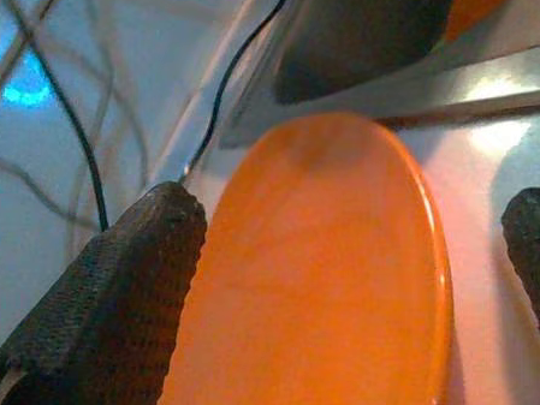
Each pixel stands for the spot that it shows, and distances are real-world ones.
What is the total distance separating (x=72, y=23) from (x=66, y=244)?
20.8cm

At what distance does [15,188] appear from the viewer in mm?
458

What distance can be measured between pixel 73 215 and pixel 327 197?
1.119 feet

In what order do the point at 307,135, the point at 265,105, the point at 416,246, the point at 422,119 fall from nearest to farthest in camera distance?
the point at 416,246 < the point at 422,119 < the point at 307,135 < the point at 265,105

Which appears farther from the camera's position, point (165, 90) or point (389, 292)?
point (165, 90)

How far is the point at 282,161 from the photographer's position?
0.829 ft

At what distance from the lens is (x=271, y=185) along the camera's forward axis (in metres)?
0.26

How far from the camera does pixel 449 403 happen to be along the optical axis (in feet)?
0.38

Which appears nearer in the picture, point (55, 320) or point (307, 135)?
point (55, 320)

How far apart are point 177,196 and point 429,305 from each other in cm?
6.8

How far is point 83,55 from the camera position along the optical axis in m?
0.47

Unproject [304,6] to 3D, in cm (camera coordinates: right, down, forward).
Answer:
(3.3, -18.5, 44.9)

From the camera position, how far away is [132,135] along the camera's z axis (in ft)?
1.63

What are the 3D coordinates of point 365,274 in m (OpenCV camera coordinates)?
(0.032, 0.025, 0.164)

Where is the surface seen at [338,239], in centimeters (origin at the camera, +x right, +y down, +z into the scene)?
(2.7, 1.5, 19.0)

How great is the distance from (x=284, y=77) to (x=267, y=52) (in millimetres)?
51

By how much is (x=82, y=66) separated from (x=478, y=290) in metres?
0.44

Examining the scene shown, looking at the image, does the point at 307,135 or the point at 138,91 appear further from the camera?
the point at 138,91

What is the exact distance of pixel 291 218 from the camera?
23.4cm

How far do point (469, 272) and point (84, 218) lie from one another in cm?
41.9

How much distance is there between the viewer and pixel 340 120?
196 millimetres

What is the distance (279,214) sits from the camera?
247 mm

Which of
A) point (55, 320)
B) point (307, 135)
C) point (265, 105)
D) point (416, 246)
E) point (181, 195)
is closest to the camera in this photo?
point (55, 320)
